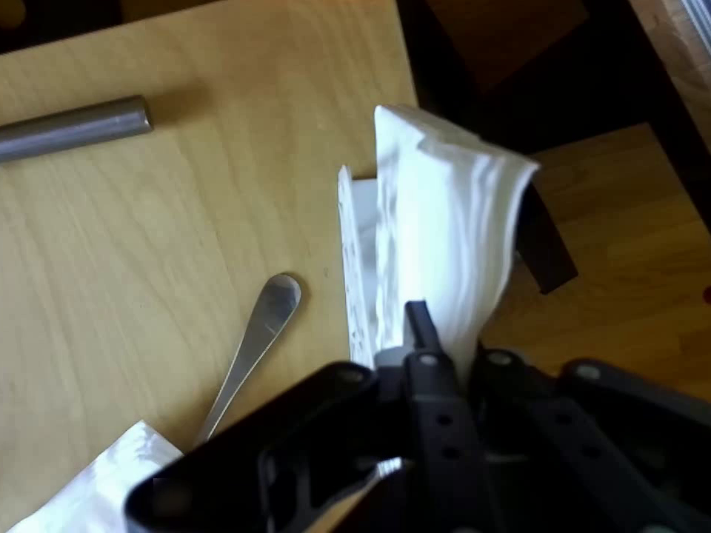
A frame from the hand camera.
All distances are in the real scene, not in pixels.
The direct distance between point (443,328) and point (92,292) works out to 26 centimetres.
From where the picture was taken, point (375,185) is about 33 centimetres away.
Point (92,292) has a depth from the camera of 33 centimetres.
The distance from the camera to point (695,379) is 120 centimetres.
